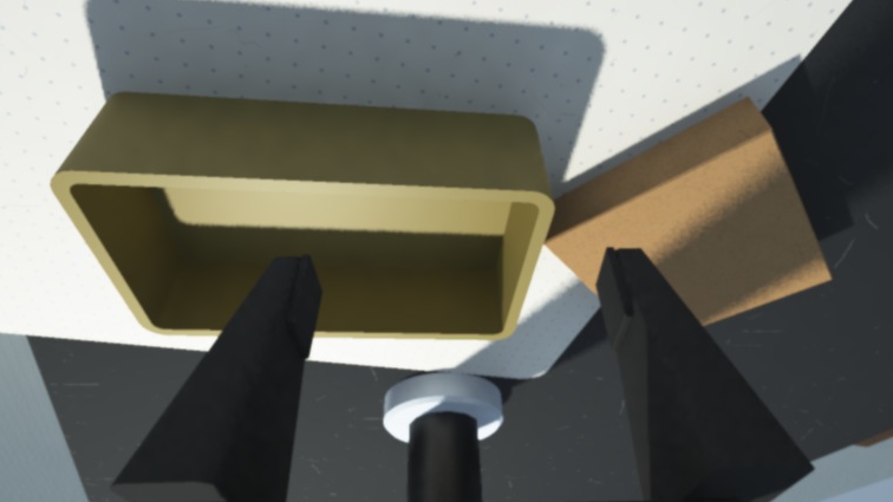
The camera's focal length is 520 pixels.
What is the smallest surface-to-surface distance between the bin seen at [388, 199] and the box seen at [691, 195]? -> 8 mm
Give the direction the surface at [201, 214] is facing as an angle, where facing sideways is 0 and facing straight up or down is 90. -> 90 deg
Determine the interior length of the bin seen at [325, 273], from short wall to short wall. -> 159 mm
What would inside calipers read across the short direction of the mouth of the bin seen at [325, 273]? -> 90 mm
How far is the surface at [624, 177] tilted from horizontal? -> 90 deg
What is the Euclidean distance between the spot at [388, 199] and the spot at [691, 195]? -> 130 mm
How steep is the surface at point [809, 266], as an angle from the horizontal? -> 0 deg
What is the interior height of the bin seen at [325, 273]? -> 39 mm
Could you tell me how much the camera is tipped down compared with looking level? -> 40 deg
